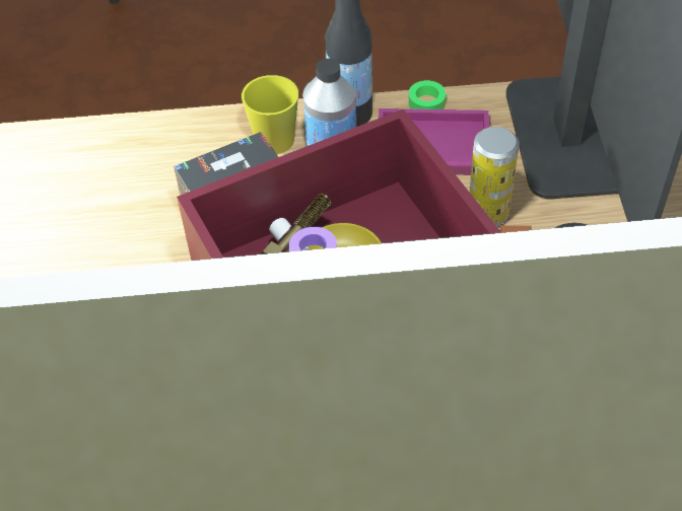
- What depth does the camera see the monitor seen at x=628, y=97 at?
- 1.20 metres.
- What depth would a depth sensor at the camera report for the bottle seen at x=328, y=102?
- 1.34 metres.
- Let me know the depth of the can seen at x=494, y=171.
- 1.27 metres.
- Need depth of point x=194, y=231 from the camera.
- 1.22 metres.
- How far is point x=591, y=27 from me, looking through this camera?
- 1.27 metres.
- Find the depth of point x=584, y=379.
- 0.70 metres.
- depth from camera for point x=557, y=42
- 2.80 metres.
